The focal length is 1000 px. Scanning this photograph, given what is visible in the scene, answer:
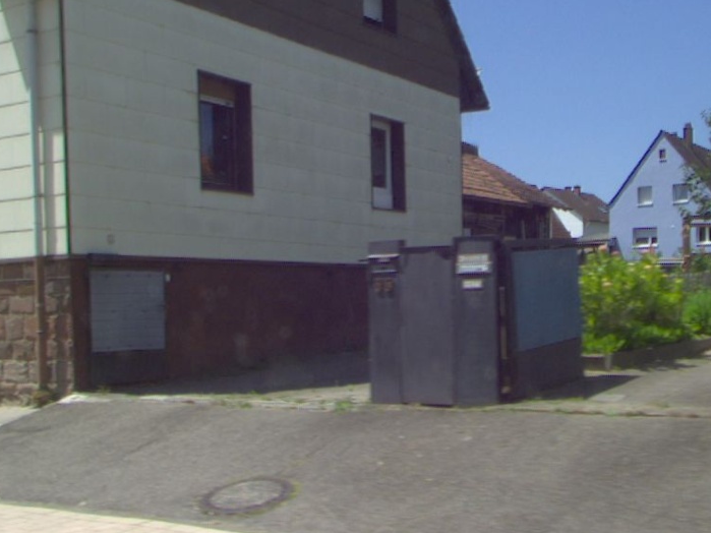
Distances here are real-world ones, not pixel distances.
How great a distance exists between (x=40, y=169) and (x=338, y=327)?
552cm

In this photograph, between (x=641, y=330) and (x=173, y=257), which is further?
(x=173, y=257)

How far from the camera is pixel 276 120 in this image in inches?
563

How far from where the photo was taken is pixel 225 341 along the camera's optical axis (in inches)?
523

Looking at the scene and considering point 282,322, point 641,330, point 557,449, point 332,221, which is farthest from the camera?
point 332,221

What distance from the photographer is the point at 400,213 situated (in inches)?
666

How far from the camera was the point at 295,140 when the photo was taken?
14.6 meters

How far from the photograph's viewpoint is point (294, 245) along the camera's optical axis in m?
14.6

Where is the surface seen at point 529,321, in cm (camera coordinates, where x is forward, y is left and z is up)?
(868, -153, -47)

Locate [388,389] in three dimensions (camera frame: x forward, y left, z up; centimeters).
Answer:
(909, -30, -108)

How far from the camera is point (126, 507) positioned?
23.6 ft

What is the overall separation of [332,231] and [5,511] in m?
8.61

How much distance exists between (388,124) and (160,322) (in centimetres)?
657

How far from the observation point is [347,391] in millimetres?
10965

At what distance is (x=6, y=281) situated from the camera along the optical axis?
12021 mm

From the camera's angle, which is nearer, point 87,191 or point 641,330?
point 641,330

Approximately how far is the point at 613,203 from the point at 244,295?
57.8 m

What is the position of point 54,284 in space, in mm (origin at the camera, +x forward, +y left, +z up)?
(11500, 3422, -207)

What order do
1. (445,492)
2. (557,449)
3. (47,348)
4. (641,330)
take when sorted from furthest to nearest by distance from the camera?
1. (47,348)
2. (641,330)
3. (557,449)
4. (445,492)

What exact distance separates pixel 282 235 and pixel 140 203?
267 centimetres

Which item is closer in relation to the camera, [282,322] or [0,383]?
[0,383]

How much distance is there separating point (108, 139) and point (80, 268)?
149 centimetres

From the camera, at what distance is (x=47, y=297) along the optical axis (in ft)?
37.7
